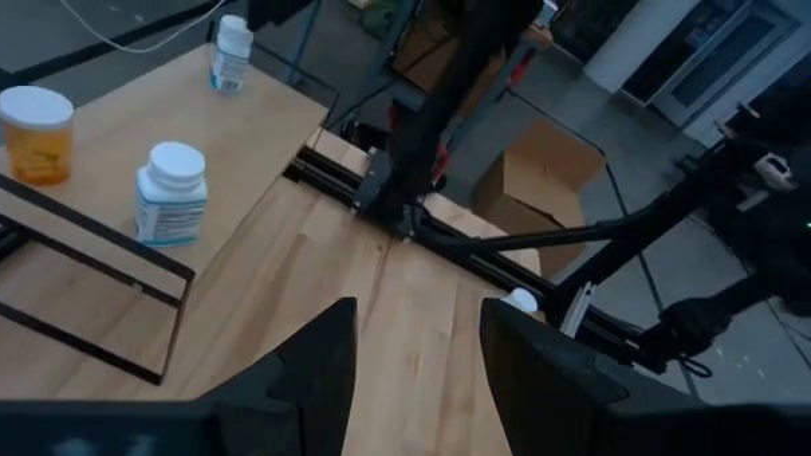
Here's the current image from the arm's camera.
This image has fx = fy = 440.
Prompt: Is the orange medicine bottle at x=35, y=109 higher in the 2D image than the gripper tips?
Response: Yep.

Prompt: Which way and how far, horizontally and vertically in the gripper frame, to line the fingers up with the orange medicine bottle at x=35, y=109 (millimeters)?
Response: It's 270 millimeters to the left and 42 millimeters up in the gripper's frame.

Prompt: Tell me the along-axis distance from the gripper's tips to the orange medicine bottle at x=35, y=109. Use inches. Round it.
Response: The orange medicine bottle at x=35, y=109 is 9 inches ahead.

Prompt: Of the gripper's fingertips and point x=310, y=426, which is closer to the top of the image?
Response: The gripper's fingertips are closer to the top edge than point x=310, y=426.

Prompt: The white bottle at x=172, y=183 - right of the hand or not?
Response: nope

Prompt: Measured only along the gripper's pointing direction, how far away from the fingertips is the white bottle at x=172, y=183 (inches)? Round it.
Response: Roughly 9 inches.

